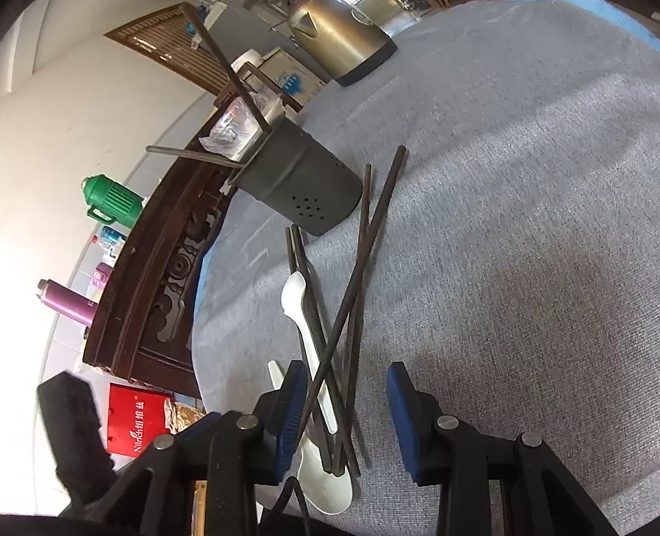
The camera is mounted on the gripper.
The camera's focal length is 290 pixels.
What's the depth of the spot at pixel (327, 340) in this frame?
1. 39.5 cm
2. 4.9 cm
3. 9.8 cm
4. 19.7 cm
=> 4.
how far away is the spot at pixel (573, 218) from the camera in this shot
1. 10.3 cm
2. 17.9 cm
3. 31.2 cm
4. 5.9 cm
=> 1.
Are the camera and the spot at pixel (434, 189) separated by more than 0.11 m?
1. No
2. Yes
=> 2.
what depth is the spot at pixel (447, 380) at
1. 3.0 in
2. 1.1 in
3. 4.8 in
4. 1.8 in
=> 3.
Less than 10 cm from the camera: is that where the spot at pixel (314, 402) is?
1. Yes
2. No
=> 2.
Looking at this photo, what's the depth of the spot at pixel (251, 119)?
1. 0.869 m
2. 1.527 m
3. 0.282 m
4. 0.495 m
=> 4.
